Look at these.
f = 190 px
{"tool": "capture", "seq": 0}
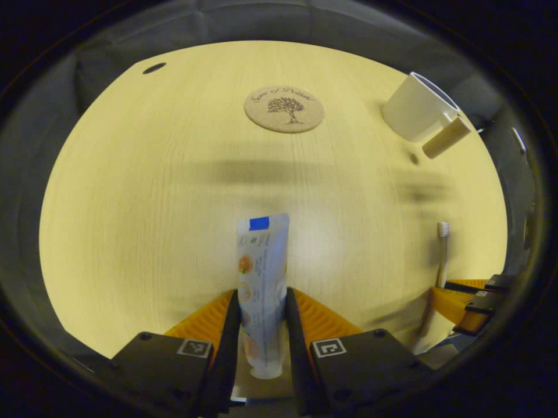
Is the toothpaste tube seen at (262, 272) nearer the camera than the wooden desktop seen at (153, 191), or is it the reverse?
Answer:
The toothpaste tube is the nearer one.
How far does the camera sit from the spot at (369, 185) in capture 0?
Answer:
Approximately 185 millimetres.
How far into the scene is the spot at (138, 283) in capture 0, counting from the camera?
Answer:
Approximately 134 millimetres.
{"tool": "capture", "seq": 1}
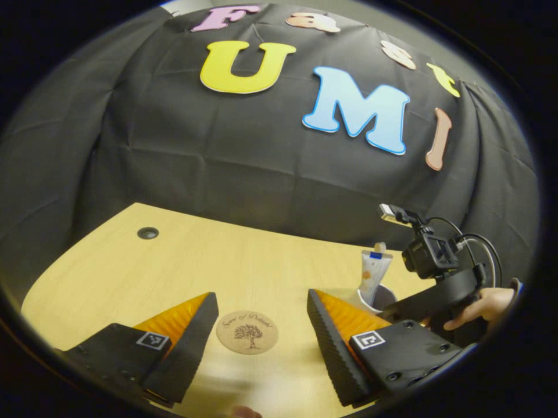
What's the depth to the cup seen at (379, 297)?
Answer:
Looks like 278 millimetres.
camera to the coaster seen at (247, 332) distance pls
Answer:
Its depth is about 232 millimetres.
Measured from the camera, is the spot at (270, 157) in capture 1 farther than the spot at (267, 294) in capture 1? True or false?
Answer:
True.
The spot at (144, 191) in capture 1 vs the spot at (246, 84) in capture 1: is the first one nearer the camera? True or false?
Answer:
False.
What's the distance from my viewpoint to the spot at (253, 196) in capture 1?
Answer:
Depth: 682 millimetres.
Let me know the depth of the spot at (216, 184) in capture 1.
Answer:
Close to 666 millimetres.
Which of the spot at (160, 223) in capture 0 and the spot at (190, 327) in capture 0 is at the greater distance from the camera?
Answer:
The spot at (160, 223) in capture 0 is further away.
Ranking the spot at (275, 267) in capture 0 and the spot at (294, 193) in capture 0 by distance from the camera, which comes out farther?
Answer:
I think the spot at (294, 193) in capture 0.
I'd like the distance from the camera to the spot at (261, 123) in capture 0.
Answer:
Looks like 189 millimetres.
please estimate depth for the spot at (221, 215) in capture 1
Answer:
It's about 701 millimetres away.
